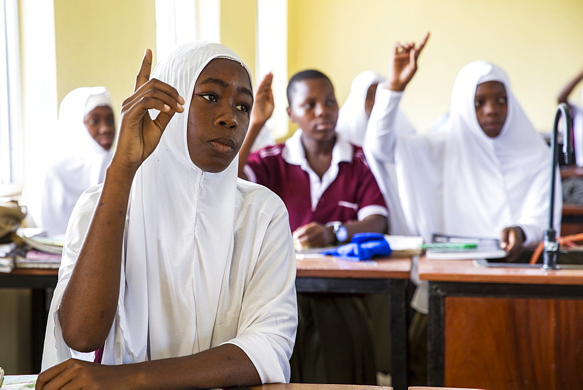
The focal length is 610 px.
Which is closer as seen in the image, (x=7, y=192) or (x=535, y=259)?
(x=535, y=259)

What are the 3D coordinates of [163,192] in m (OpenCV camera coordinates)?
(-0.27, 0.00, 1.27)

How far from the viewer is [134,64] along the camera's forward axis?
3.07 meters

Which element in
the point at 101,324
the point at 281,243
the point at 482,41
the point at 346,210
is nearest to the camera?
the point at 101,324

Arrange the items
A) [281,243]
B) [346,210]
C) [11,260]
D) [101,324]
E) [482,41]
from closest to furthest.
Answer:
1. [101,324]
2. [281,243]
3. [11,260]
4. [346,210]
5. [482,41]

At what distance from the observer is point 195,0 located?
405 cm

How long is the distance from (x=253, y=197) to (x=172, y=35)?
247 centimetres

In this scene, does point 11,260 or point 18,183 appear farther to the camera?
point 18,183

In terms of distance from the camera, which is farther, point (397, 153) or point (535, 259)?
point (397, 153)

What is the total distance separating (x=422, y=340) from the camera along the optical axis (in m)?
2.59

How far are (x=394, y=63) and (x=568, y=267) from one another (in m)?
1.34

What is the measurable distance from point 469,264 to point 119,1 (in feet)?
6.65

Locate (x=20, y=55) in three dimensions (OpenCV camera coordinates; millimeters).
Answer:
(-1257, -646, 2814)

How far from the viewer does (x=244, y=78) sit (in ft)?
4.34

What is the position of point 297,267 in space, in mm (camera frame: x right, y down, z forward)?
(22, 257, 2162)

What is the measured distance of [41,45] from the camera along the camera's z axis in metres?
2.80

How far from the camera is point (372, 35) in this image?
7207 millimetres

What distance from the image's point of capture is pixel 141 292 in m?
1.21

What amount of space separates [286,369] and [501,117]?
2.24 meters

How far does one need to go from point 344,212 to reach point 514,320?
3.55 ft

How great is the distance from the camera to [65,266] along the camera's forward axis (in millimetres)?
1185

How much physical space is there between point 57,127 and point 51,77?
0.29 metres

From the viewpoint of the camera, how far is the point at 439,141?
10.8 feet
